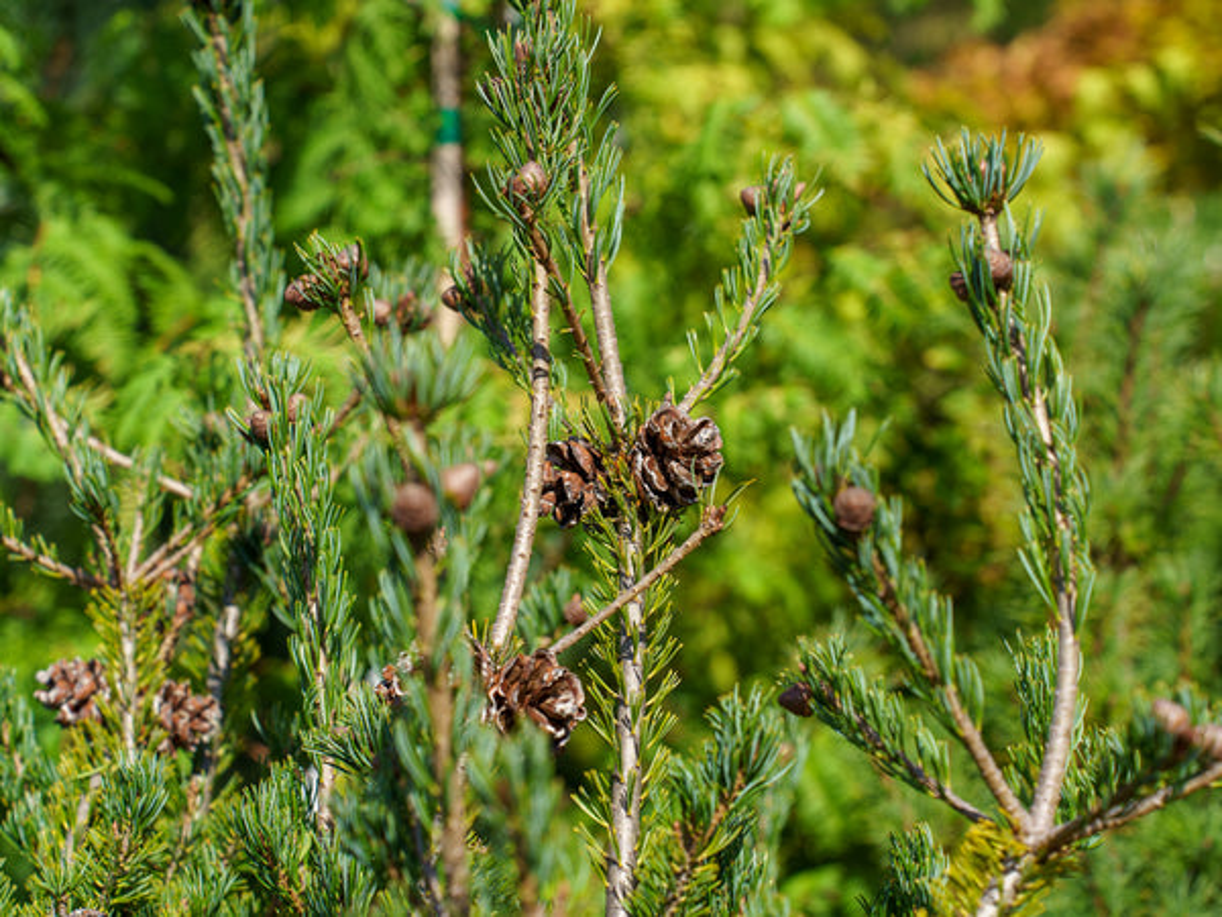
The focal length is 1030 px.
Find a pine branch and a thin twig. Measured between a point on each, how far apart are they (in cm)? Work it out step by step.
Pine branch: at (530, 461), depth ≈ 24.6 cm
Thin twig: at (1062, 596), depth ≈ 22.8 cm
Difference in the image plane ≈ 12.3 cm
Depth difference = 24.6 - 22.8 = 1.8 cm
Total distance = sqrt(difference in the image plane^2 + depth difference^2) = sqrt(12.3^2 + 1.8^2) = 12.4 cm
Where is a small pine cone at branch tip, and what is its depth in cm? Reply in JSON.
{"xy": [534, 695], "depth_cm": 22.9}
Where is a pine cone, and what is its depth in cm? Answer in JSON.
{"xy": [675, 457], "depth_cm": 24.0}
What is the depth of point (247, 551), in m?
0.312
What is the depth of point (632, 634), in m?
0.249
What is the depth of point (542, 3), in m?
0.249
